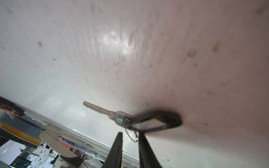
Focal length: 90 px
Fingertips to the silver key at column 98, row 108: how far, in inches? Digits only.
1.6

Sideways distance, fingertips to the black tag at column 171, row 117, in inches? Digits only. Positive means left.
-1.0

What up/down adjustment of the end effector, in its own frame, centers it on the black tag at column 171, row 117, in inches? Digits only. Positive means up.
1.7

